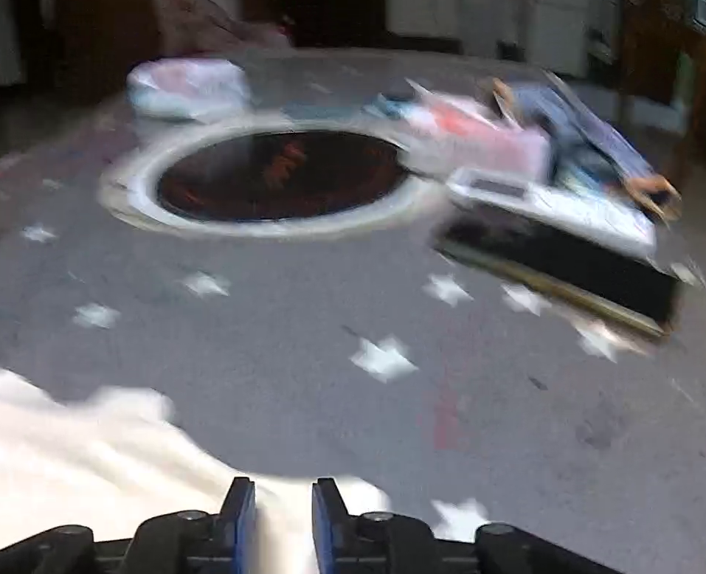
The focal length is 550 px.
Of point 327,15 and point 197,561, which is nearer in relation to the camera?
point 197,561

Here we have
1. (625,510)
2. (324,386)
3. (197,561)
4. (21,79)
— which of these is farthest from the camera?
(21,79)

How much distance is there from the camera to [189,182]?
46.8cm

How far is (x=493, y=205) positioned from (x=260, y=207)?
0.177m

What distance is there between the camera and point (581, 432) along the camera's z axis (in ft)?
0.757

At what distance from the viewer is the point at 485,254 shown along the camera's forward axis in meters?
0.339

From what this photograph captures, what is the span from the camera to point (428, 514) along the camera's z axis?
195 mm

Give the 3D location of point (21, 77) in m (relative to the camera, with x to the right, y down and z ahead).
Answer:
(-2.819, -1.975, 3.955)

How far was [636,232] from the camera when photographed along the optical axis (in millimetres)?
363

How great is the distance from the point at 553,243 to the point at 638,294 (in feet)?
0.225

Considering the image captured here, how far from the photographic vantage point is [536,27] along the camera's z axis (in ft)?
12.796

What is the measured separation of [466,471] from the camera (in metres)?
0.212

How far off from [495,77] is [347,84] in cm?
25.7

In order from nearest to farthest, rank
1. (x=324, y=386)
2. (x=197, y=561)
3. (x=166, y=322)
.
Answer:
(x=197, y=561), (x=324, y=386), (x=166, y=322)

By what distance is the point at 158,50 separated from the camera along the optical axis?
3.788 m

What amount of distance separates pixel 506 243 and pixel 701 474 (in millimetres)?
191

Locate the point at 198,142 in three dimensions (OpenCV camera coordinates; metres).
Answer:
(-0.160, -0.157, 0.556)

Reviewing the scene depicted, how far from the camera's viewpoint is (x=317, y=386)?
252 millimetres

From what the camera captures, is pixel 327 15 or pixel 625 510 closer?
pixel 625 510

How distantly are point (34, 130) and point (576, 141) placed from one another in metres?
3.598

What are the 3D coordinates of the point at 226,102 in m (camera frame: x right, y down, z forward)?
(-0.146, -0.228, 0.628)

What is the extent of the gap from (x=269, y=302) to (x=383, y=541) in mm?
230
